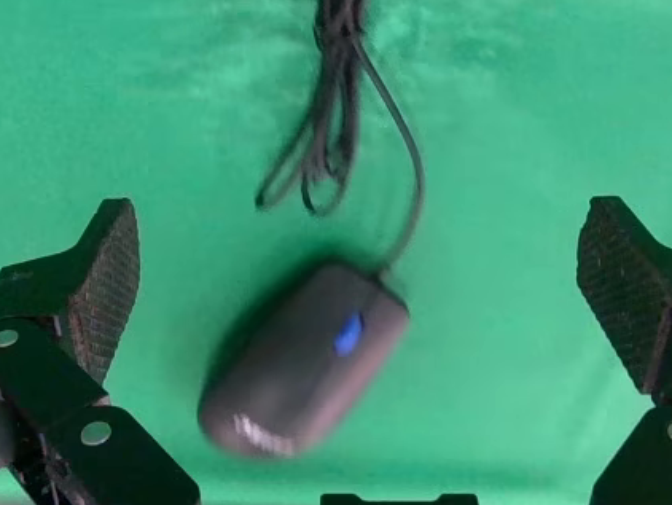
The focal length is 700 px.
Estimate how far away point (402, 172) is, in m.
0.26
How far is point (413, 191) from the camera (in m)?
0.26
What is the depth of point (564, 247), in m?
0.28
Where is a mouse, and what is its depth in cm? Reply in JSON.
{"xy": [287, 384], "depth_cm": 26.8}
